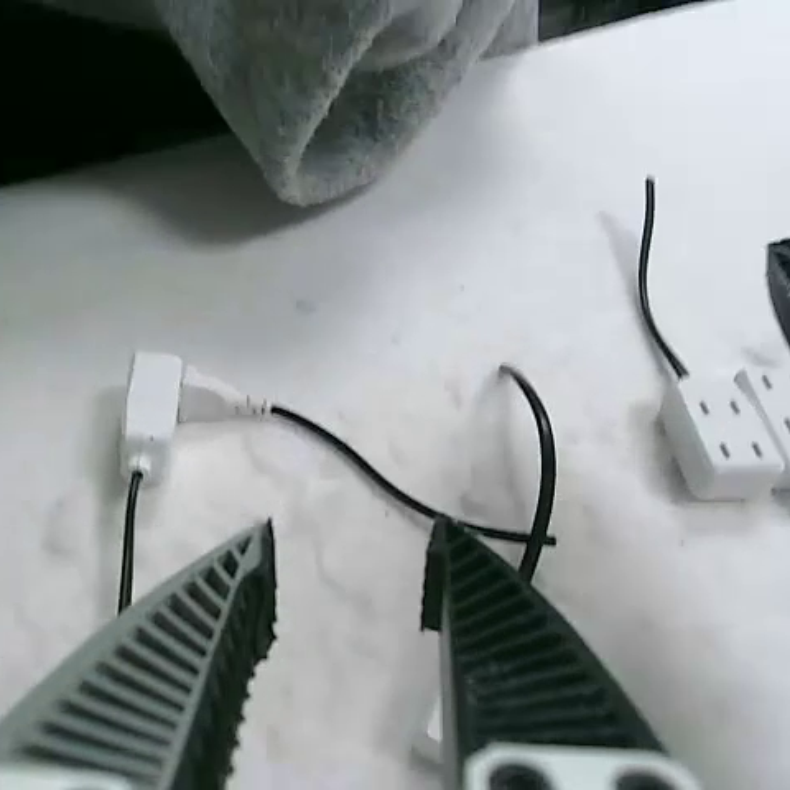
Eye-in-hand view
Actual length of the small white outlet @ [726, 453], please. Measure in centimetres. about 4.8 centimeters
